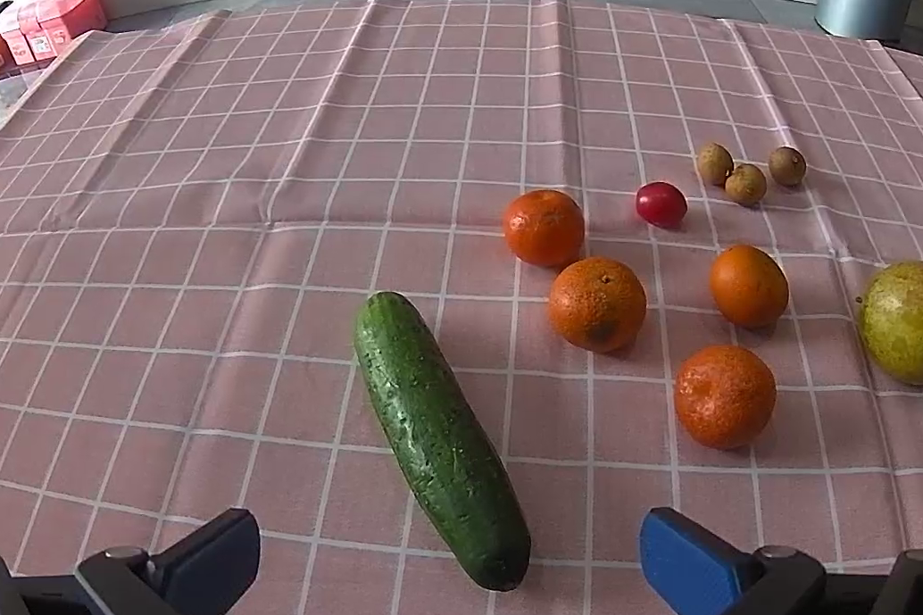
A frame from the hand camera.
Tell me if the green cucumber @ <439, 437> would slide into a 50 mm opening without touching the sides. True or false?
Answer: true
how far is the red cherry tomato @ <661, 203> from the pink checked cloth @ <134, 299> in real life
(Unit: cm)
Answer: 32.1 cm
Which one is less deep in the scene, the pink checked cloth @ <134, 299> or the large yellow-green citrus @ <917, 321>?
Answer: the large yellow-green citrus
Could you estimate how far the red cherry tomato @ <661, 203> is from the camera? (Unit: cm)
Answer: 36.8 cm
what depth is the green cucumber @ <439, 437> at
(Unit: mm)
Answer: 268 mm
